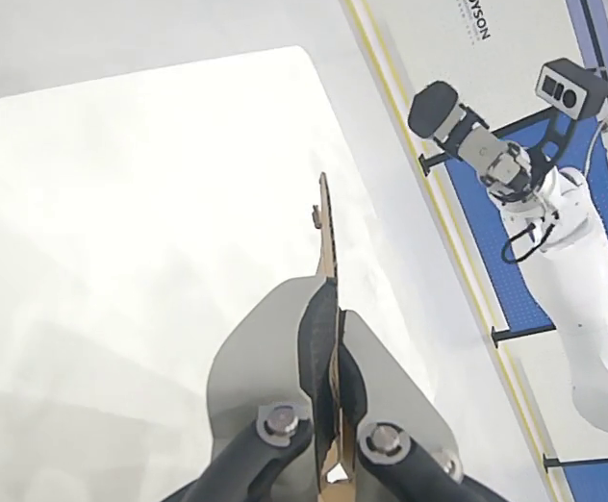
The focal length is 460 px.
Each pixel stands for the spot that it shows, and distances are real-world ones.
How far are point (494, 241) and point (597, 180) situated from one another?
0.72 meters

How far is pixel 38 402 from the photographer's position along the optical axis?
0.26m

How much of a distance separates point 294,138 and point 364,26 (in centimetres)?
262.2

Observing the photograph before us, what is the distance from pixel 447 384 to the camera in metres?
2.44

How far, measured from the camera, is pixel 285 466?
0.262ft

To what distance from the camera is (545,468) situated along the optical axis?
3.42 m

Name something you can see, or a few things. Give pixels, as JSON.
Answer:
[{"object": "carton", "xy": [328, 255]}]

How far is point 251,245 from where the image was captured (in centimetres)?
46.3

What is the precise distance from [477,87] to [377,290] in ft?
8.27

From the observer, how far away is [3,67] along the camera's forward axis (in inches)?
38.76

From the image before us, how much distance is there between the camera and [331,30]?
2.52m

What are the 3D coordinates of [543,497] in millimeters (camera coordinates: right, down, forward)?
(1913, 1957, 3289)

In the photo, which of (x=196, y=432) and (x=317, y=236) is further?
(x=317, y=236)

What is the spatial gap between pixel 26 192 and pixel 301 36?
83.19 inches

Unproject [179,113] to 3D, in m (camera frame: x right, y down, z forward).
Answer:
(-0.109, -0.119, 0.431)

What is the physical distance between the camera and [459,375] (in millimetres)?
2626

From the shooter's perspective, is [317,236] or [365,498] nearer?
[365,498]

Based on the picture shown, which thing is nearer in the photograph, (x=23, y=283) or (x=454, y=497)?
(x=454, y=497)
